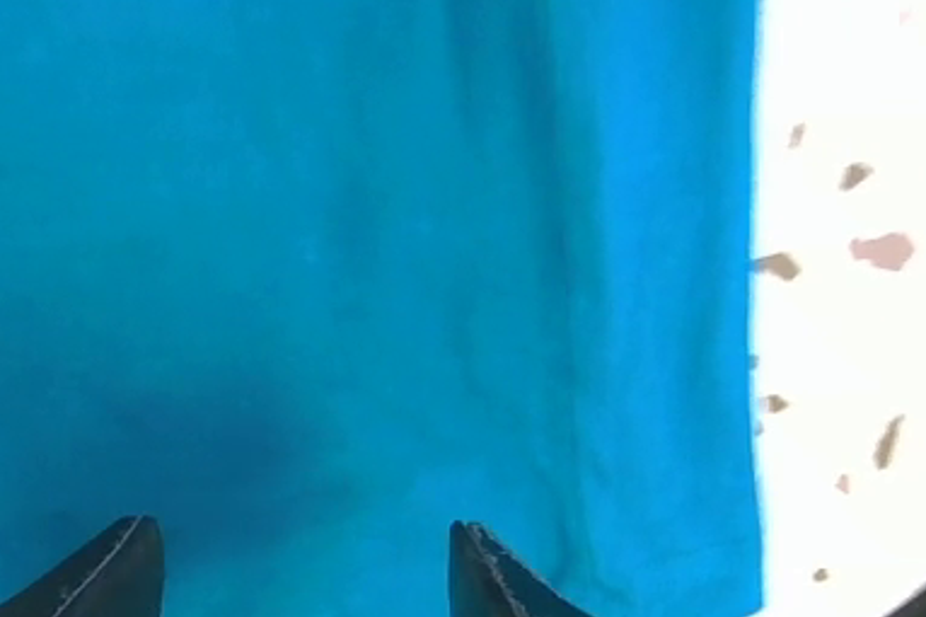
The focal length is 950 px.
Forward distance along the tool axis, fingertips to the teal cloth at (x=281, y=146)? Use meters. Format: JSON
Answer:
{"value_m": 0.064}
